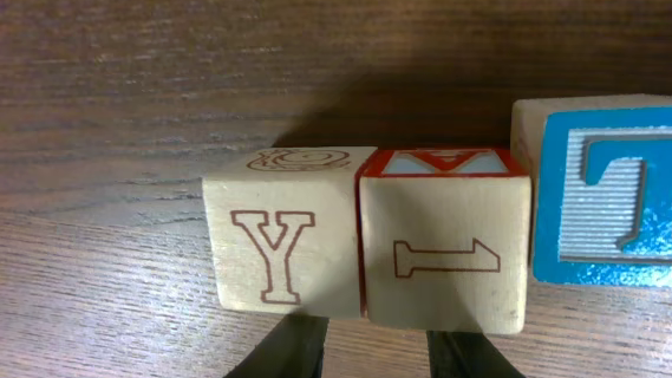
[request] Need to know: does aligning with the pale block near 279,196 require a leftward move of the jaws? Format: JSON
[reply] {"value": true}
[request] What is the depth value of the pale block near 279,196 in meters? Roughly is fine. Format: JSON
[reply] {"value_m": 0.07}
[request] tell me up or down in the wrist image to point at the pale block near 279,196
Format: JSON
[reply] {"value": "up"}
